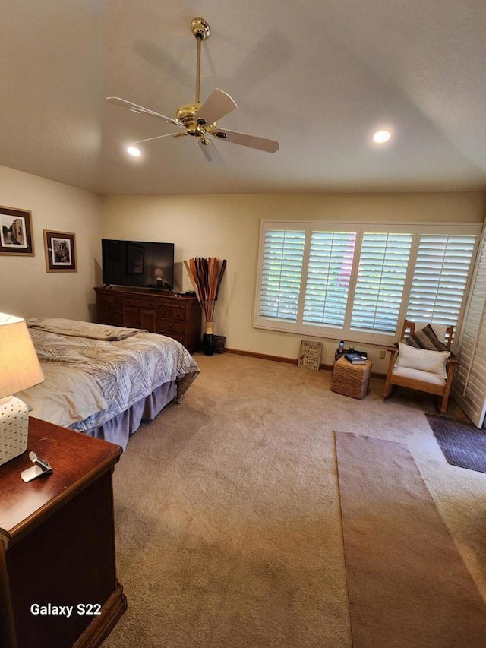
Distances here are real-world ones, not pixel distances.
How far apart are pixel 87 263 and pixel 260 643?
5257 mm

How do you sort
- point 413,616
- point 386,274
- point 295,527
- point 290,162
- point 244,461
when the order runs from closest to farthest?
1. point 413,616
2. point 295,527
3. point 244,461
4. point 290,162
5. point 386,274

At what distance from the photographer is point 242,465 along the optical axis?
2135 millimetres

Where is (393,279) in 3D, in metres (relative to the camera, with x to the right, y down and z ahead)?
(1.99, -0.59, 3.70)

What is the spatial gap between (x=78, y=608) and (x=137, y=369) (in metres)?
1.42

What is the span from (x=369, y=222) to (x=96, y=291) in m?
4.41

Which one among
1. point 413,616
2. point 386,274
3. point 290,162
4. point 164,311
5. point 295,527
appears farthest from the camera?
point 164,311

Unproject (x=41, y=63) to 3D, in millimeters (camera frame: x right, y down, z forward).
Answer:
(-1497, -1934, 2088)

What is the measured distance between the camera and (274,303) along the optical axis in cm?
434

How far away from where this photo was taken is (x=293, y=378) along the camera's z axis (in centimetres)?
383

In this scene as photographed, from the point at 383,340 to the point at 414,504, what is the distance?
237 centimetres

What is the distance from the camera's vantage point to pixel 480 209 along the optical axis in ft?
11.0

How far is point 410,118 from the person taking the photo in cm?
223

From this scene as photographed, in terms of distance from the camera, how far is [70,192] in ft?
14.6

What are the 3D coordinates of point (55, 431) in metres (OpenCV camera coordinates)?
(-0.79, 0.45, 1.18)

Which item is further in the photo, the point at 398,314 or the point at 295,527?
the point at 398,314

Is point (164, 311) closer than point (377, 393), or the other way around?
point (377, 393)

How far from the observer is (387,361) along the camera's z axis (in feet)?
12.9

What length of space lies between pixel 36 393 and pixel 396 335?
3944 mm

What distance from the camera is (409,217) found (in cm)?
361

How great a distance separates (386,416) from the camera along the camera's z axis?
2.95 metres

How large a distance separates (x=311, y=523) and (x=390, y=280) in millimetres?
3098
